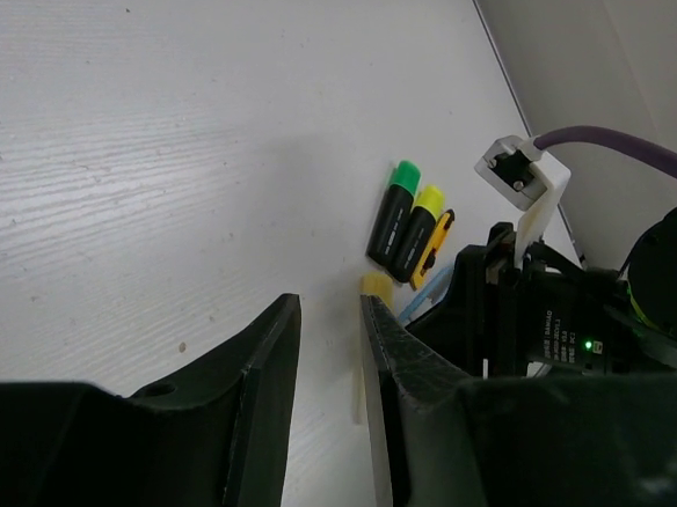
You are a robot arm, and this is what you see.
Please report the distance between the lens and the point at (168, 161). Answer in cm. No need to be exact. Number only.
29

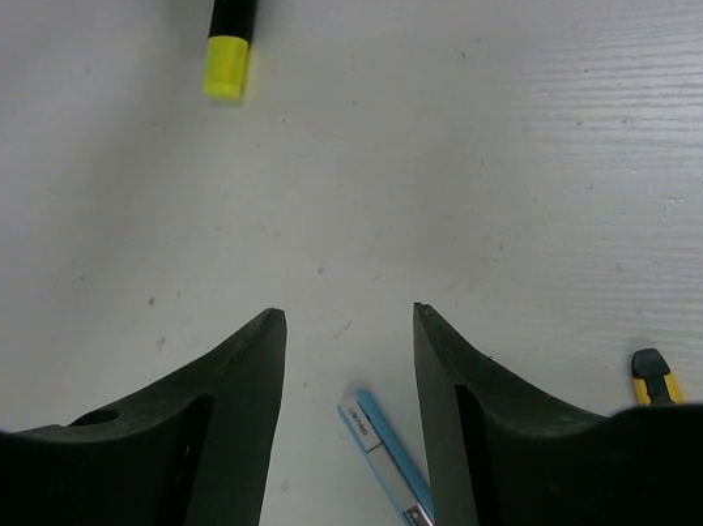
Please report the distance between the lens and the point at (383, 180). Answer in cm. No need to be exact. Number only.
26

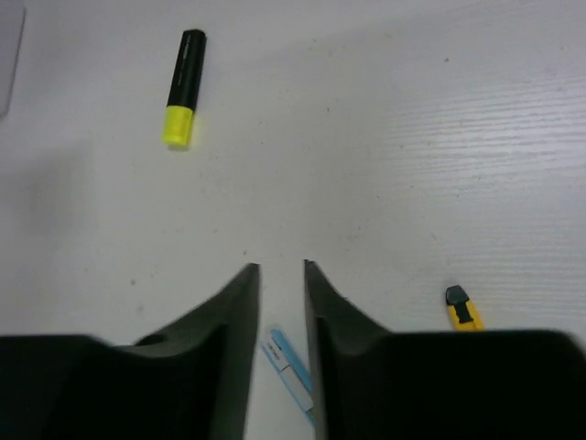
Please report the distance between the lens and the point at (367, 328). Answer in cm. No need to be exact. Number only.
8

